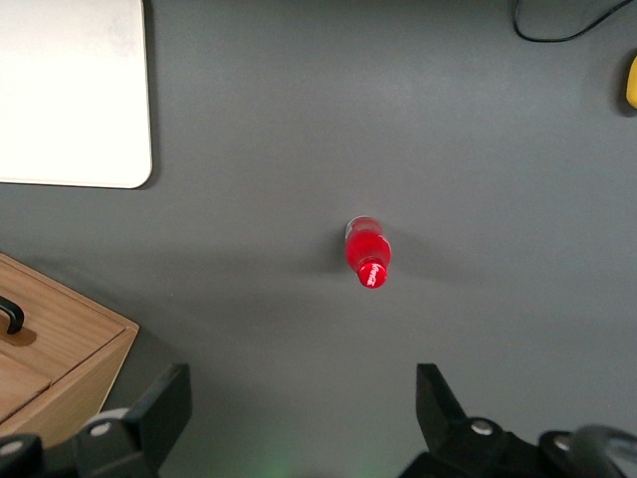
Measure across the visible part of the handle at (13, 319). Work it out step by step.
Actual span: about 4.0 cm
Endpoints: (8, 300), (17, 331)
Span in the image = sqrt((17 - 8)^2 + (331 - 300)^2) = 32 px
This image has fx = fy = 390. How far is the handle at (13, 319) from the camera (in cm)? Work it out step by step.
Distance from the camera = focal length * actual span / span in the image = 390 * 4.0 / 32 = 48.8 cm
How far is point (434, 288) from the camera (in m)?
0.566
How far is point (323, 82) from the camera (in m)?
0.508
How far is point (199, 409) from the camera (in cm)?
63.0
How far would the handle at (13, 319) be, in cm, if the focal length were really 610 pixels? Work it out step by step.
Distance from the camera = focal length * actual span / span in the image = 610 * 4.0 / 32 = 76.2 cm
